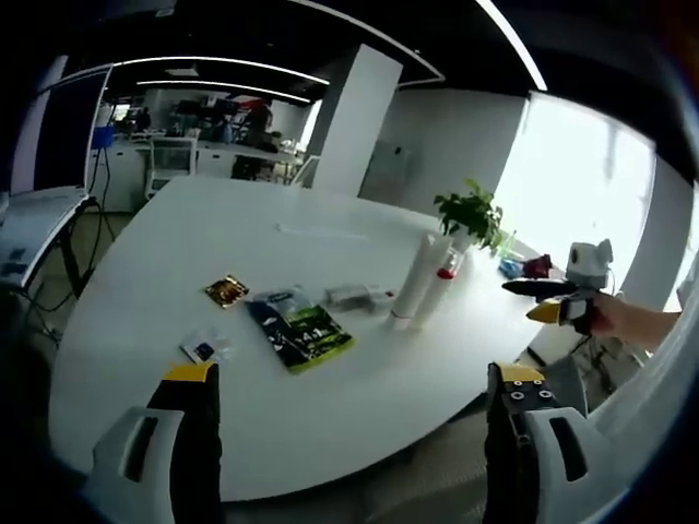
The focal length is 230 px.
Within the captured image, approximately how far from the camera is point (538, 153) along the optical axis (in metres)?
1.717

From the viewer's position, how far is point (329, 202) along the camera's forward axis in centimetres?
108.4

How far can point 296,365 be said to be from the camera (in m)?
0.274

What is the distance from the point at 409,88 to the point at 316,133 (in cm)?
201.5

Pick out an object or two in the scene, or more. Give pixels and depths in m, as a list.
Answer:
- round white table [164,328]: 0.231 m
- potted plant [472,214]: 0.988 m
- red-collared pump bottle [445,273]: 0.373 m
- tall white tube [416,281]: 0.354 m
- small gold sachet [226,290]: 0.346 m
- green packet [300,331]: 0.330 m

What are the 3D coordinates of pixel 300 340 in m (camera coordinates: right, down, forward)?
(-0.077, 0.114, 0.314)

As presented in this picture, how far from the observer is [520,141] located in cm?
188.9

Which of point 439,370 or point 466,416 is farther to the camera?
point 439,370

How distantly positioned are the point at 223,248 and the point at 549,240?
2.618 metres

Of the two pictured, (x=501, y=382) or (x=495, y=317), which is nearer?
(x=501, y=382)

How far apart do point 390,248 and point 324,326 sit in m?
0.481

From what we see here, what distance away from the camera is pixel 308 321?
0.354 metres

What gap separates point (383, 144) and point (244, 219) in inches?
140.68

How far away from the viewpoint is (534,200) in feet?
6.063

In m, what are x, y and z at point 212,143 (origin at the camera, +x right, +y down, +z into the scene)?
(-1.910, -1.585, 2.385)

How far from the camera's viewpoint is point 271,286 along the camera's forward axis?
0.402 metres

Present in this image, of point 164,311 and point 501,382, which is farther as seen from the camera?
point 164,311

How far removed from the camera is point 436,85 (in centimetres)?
273.3
